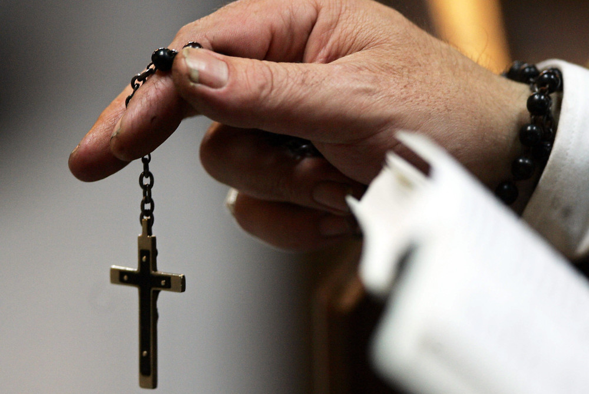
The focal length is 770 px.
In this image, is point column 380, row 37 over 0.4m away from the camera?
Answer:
no
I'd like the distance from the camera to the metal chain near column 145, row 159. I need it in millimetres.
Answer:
262mm
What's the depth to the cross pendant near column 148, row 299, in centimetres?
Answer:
27.5cm
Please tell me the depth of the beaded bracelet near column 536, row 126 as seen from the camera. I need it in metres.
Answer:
0.261m
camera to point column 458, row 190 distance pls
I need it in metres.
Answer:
0.147m
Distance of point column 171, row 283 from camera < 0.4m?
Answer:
yes
